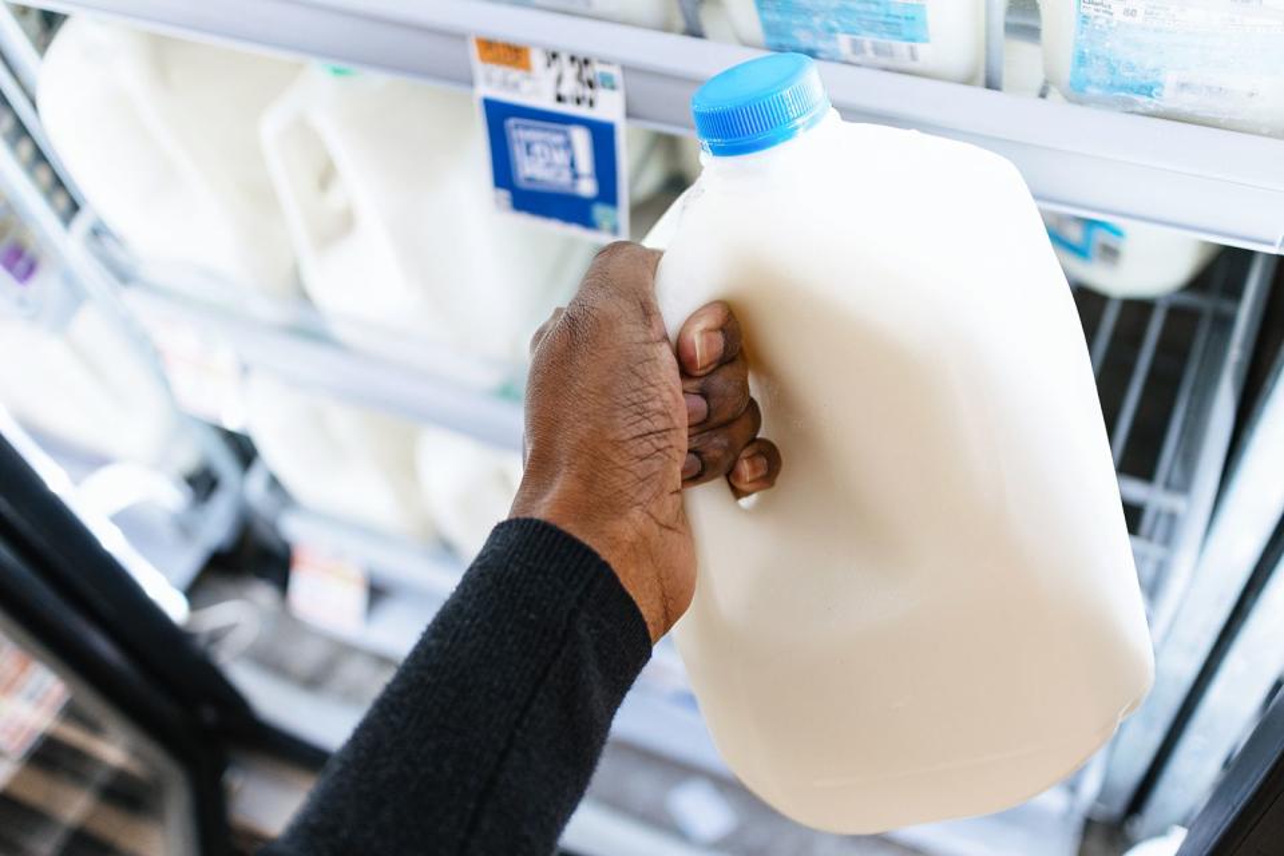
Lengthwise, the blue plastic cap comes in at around 4 cm.
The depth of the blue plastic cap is 52 cm.
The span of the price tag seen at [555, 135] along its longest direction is 9 cm.
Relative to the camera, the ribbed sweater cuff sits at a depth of 54 cm.
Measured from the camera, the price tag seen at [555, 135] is 68 cm away.
